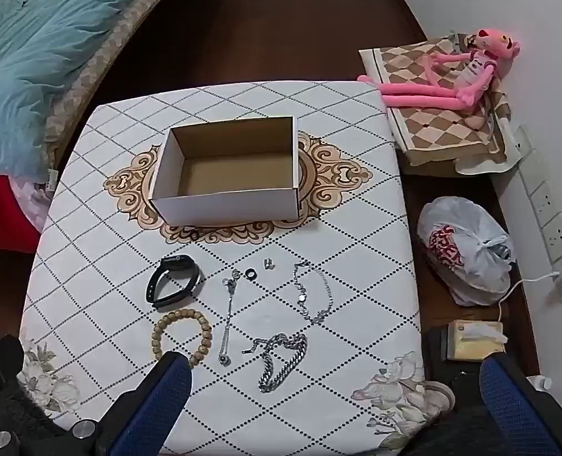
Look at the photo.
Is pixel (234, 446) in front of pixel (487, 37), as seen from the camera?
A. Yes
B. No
A
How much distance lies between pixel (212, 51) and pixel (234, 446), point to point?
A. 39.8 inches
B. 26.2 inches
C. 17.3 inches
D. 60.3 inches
D
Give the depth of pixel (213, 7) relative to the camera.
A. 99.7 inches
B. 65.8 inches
B
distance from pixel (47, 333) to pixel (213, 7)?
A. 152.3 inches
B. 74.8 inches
B
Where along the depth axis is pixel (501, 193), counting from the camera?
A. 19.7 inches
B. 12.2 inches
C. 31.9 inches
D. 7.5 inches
C
